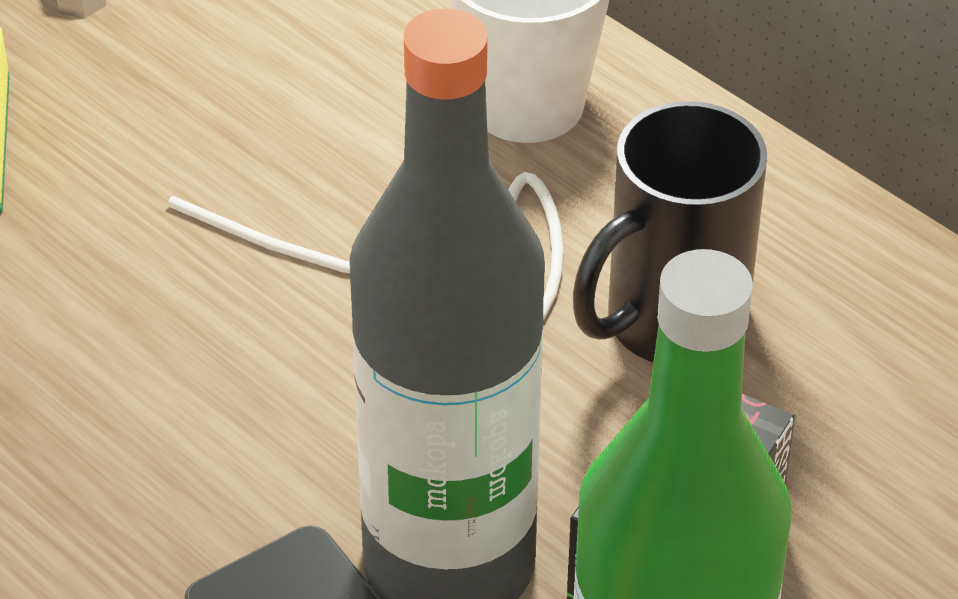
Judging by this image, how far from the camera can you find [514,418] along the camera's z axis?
1.050 m

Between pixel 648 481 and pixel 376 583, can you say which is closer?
pixel 648 481

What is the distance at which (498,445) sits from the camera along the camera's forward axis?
3.461 ft

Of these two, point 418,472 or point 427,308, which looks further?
point 418,472

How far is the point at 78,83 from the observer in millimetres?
1371

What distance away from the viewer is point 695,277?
2.816 feet

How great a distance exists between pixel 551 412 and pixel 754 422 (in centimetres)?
13.0

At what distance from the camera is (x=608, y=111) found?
1357 millimetres

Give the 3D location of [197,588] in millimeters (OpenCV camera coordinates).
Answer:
(-121, 124, 1136)

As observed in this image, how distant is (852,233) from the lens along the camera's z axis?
129.8 centimetres

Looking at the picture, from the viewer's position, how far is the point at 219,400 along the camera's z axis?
122.1cm

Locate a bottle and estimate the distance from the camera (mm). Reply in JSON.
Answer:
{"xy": [688, 461], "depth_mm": 895}

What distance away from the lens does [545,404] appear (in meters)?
1.220

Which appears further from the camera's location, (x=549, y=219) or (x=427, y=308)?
(x=549, y=219)

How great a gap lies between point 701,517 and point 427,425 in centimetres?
16.7

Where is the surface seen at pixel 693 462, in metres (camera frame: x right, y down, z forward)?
(0.073, 0.055, 0.895)

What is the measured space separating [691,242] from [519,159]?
179mm

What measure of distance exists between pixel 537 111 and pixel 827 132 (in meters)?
0.212
